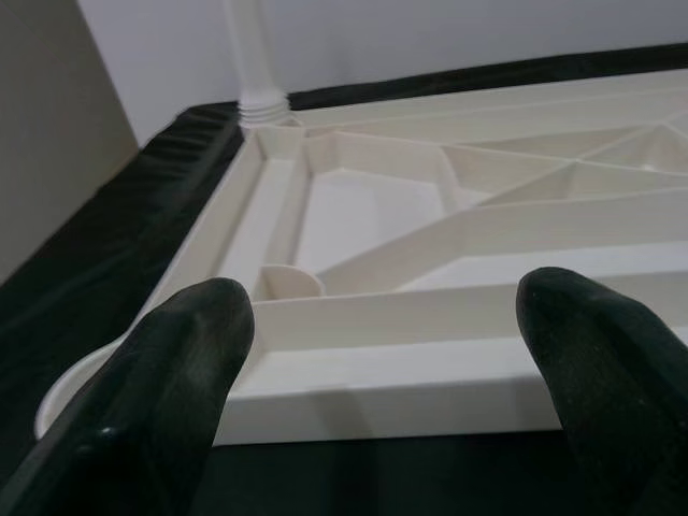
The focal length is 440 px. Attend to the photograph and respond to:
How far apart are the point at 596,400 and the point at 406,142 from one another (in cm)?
28.3

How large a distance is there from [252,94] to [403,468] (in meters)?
0.350

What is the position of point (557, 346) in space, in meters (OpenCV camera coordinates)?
(0.040, 0.018, 0.086)

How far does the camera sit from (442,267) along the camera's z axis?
9.42 inches

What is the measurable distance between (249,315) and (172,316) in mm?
30

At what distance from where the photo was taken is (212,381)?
79 mm

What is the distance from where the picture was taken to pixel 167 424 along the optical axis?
62mm

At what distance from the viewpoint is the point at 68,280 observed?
0.986 feet

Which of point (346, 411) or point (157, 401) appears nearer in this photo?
point (157, 401)

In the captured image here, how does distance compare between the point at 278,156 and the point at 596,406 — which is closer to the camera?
the point at 596,406

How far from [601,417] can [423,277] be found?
16.3cm

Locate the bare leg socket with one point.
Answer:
(65, 392)

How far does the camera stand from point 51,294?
290mm

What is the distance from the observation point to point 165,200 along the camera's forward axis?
0.396 m

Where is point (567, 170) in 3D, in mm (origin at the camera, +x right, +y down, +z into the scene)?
(131, -51, 266)

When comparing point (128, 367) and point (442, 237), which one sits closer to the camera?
point (128, 367)

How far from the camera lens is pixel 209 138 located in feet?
1.765

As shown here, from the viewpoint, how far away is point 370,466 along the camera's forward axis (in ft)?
0.526
